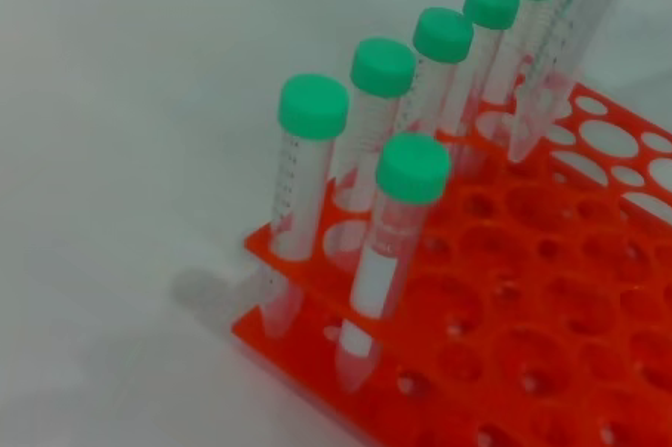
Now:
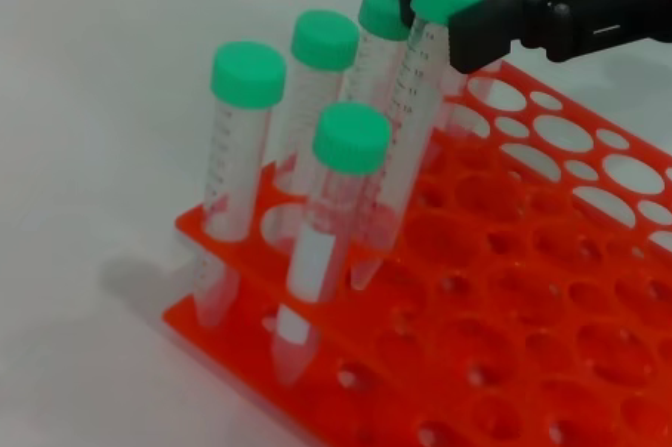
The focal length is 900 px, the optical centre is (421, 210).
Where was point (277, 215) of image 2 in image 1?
[337, 230]
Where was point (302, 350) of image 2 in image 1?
[365, 362]
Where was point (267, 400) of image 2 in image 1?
[331, 407]
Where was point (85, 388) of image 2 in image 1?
[162, 398]
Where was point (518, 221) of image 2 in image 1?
[568, 230]
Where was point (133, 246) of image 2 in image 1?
[200, 259]
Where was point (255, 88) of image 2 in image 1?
[319, 119]
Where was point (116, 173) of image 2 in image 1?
[180, 188]
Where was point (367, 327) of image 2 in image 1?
[427, 340]
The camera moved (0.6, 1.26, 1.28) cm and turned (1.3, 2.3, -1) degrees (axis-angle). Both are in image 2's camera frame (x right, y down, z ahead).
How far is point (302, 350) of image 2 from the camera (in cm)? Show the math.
In image 1: (365, 362)
Lens distortion: small
With the camera's turn undone = (365, 362) rotated by (-1.3, -2.3, 1) degrees = (325, 382)
Parallax in y = 382 - 350 = 32 px
Pixels from centre = 382 - 210 = 172 px
Depth = (focal length * move down - pixels from centre * move ahead) / parallax = (900 * 1.26 - 172 * 1.28) / 32 = (1134 - 220.16) / 32 = 913.84 / 32 = 28.6 cm
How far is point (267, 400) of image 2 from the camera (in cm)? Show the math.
In image 1: (331, 407)
Lens distortion: small
With the camera's turn undone = (331, 407) rotated by (-1.3, -2.3, 1) degrees = (290, 428)
Parallax in y = 428 - 400 = 28 px
Pixels from centre = 428 - 210 = 218 px
Depth = (focal length * move down - pixels from centre * move ahead) / parallax = (900 * 1.26 - 218 * 1.28) / 28 = (1134 - 279.04) / 28 = 854.96 / 28 = 30.5 cm
